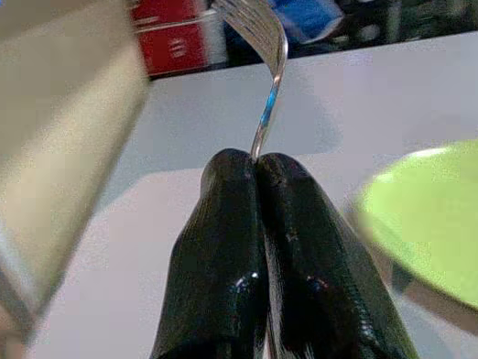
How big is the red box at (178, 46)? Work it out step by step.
Actual size: about 13.7 cm
Edges: (142, 52), (203, 43)
Apparent size = sqrt((203 - 142)^2 + (52 - 43)^2) = 62 px
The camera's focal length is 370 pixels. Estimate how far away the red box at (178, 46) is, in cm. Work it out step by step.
Depth = focal length * actual size / apparent size = 370 * 13.7 / 62 = 81.8 cm
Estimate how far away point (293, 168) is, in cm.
8.5
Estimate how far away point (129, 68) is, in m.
0.76
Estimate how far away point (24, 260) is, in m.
0.34
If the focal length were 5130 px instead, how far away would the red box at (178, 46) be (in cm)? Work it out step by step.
Depth = focal length * actual size / apparent size = 5130 * 13.7 / 62 = 1133.6 cm
